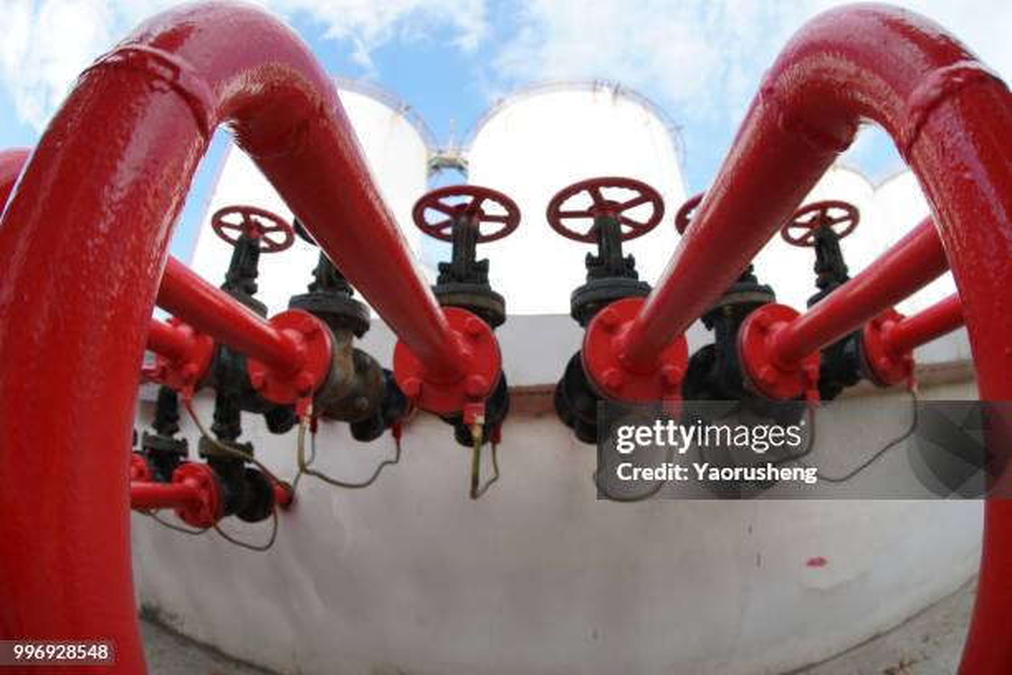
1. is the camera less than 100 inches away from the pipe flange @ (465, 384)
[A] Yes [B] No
A
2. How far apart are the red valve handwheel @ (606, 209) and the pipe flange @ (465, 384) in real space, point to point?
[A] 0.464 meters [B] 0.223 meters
A
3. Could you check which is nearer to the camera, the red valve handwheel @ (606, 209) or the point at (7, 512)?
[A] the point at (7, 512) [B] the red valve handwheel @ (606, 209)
A
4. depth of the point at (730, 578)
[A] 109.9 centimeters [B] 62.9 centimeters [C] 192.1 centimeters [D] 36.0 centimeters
C
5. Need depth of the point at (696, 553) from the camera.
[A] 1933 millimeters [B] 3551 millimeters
A
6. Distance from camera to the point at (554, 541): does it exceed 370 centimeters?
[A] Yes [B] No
B
